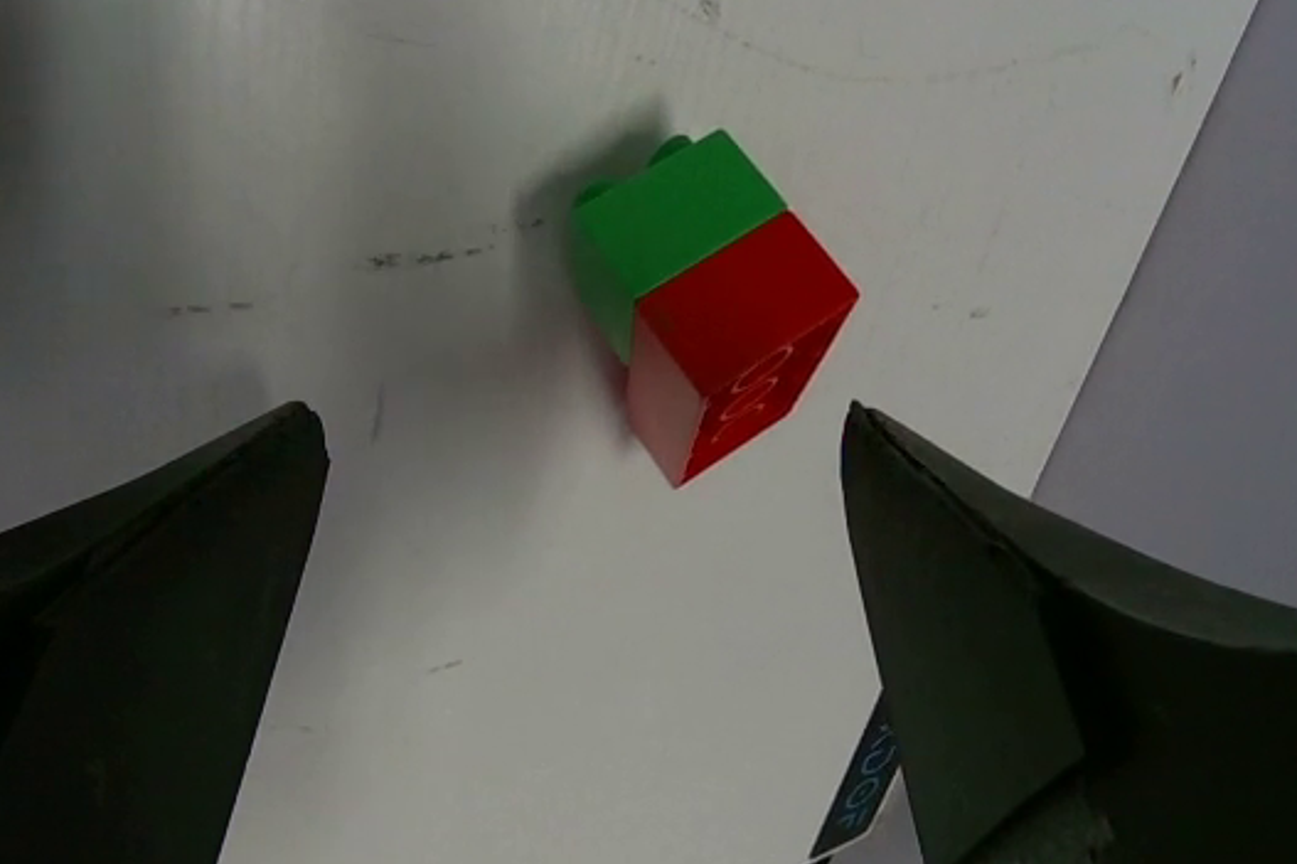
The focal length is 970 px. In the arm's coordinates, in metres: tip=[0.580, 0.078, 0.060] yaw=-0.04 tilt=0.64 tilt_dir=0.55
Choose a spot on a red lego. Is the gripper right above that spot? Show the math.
Red lego: at (737, 328)
Spot straight below the gripper: (468, 305)
Error right in the picture ≈ 0.028 m
Error up in the picture ≈ 0.010 m (measured in the arm's xy plane; from this camera angle, the point appears below the landing spot)
Picture right, in the arm's axes = (cos(yaw), sin(yaw)) = (cos(-0.04), sin(-0.04)) = (0.999, -0.040)
Picture up, in the arm's axes = (-sin(yaw), cos(yaw)) = (0.040, 0.999)
Move = error right × picture right + error up × picture up = 0.028 × (0.999, -0.040) + 0.010 × (0.040, 0.999) = (0.028, 0.009) m
New position = tip + move = (0.580, 0.078) + (0.028, 0.009) = (0.608, 0.087) m
Length of the move = √(0.028² + 0.009²) = 0.029 m
Lined up (within 0.02 m)? 0.029 ≥ 0.02, so no
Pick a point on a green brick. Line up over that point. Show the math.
Green brick: at (646, 227)
Spot straight below the gripper: (468, 305)
Error right in the picture ≈ 0.021 m
Error up in the picture ≈ 0.022 m
Picture right, in the arm's axes = (cos(yaw), sin(yaw)) = (cos(-0.04), sin(-0.04)) = (0.999, -0.040)
Picture up, in the arm's axes = (-sin(yaw), cos(yaw)) = (0.040, 0.999)
Move = error right × picture right + error up × picture up = 0.021 × (0.999, -0.040) + 0.022 × (0.040, 0.999) = (0.022, 0.021) m
New position = tip + move = (0.580, 0.078) + (0.022, 0.021) = (0.602, 0.099) m
Length of the move = √(0.022² + 0.021²) = 0.030 m
Lined up already (within 0.02 m)? 0.030 ≥ 0.02, so no
